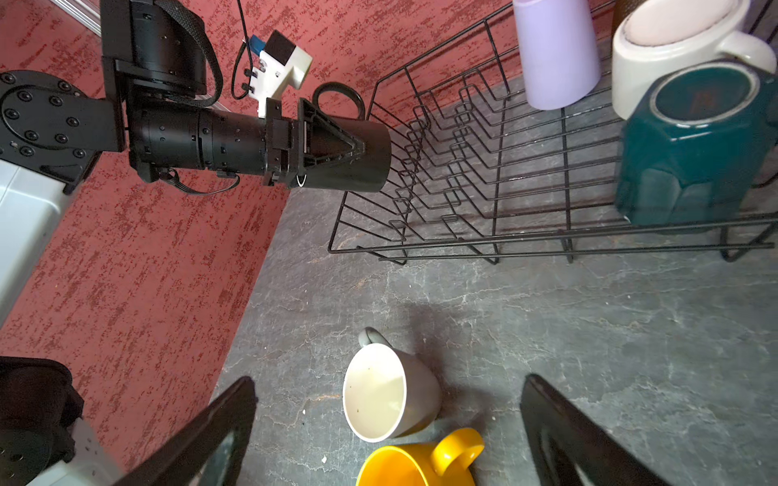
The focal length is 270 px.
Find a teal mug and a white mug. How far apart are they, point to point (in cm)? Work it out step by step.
Teal mug: pixel (701, 128), depth ≈ 17.0 cm
White mug: pixel (393, 397), depth ≈ 32.3 cm
Difference in the image plane ≈ 30.5 cm
Depth difference = 32.3 - 17.0 = 15.3 cm
Distance = √(difference in the image plane² + depth difference²) = √(30.5² + 15.3²) = 34.1 cm
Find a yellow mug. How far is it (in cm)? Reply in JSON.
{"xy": [447, 461], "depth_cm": 22.3}
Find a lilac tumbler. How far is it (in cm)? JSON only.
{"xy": [557, 41], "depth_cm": 30.7}
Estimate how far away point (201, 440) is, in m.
0.071
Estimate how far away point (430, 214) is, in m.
0.456
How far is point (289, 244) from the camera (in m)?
0.710
